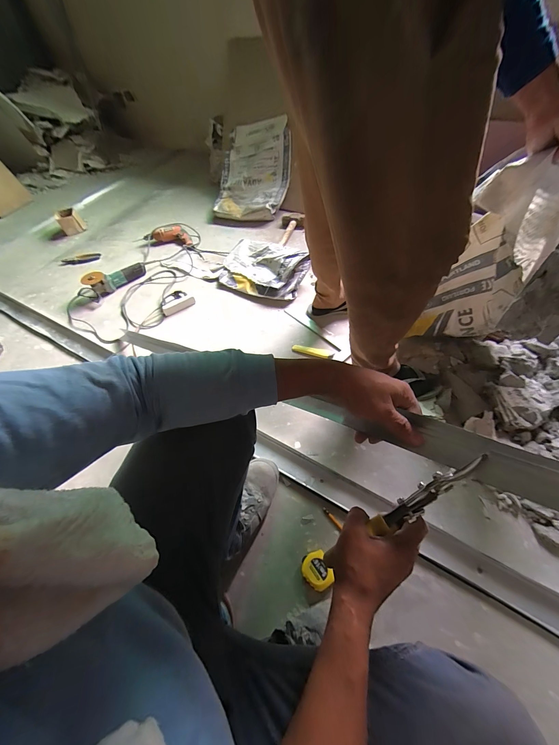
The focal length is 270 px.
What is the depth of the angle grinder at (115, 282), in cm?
129.5
